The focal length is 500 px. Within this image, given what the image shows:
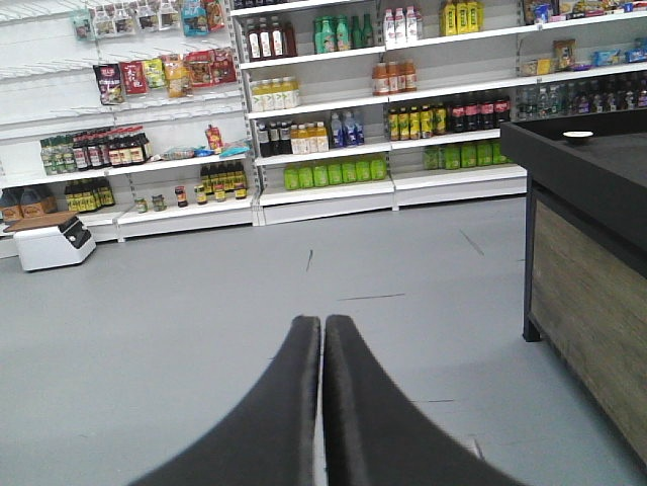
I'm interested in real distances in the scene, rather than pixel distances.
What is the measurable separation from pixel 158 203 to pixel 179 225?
0.685 feet

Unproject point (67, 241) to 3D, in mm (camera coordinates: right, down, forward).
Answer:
(-1484, 77, 2967)

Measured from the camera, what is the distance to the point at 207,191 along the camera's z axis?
3439 millimetres

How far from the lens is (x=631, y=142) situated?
1416 millimetres

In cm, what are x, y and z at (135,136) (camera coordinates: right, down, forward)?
(-120.3, -60.3, 329.4)

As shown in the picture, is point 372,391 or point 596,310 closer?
point 372,391

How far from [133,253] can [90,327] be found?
895mm

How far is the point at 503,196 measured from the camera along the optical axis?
3227 mm

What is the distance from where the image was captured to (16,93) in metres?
3.414

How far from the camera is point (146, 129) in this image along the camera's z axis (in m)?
3.501

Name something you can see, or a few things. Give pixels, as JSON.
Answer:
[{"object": "black tabletop", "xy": [596, 152]}]

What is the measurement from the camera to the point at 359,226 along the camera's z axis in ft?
9.966

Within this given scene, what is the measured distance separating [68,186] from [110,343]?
1.835 m

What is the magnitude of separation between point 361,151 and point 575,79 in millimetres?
1422

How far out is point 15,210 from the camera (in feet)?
11.167

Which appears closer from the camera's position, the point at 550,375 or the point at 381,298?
the point at 550,375

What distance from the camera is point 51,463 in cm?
146.2

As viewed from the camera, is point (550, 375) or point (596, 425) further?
point (550, 375)
